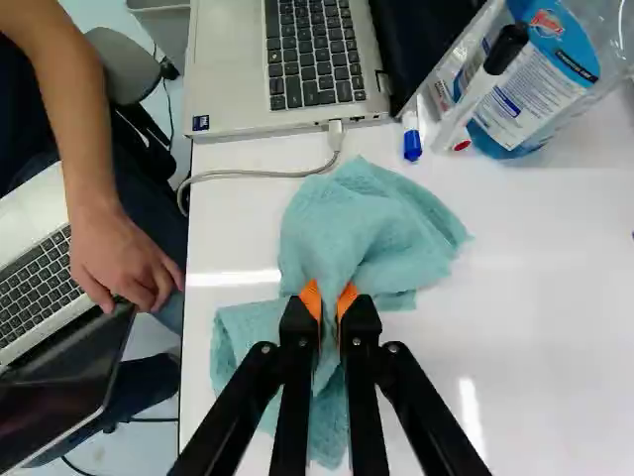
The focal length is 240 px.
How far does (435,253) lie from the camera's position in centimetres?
20.4

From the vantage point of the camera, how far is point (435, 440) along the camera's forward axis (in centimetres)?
8.4

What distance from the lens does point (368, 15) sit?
27.6cm

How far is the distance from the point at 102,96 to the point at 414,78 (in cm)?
41.6

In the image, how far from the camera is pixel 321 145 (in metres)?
0.252

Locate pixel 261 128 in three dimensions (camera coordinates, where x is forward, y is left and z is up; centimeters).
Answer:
(24.7, 6.8, 12.4)

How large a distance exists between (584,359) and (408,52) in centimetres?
32.1

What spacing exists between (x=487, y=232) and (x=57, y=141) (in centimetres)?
52.1

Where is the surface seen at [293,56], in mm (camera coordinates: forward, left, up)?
(262, 36, 213)

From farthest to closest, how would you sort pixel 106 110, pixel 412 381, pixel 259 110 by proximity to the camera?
pixel 106 110 > pixel 259 110 > pixel 412 381

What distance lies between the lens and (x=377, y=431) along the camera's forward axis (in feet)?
0.285

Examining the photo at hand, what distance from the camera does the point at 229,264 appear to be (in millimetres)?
225

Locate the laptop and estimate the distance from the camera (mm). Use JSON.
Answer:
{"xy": [233, 74], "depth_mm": 259}

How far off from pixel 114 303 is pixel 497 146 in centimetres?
48.8

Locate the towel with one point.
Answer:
[371,223]

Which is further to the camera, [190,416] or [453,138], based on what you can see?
[453,138]

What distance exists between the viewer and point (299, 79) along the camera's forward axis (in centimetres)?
25.5

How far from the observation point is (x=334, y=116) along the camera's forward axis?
245 mm

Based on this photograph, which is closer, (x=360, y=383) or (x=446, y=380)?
(x=360, y=383)
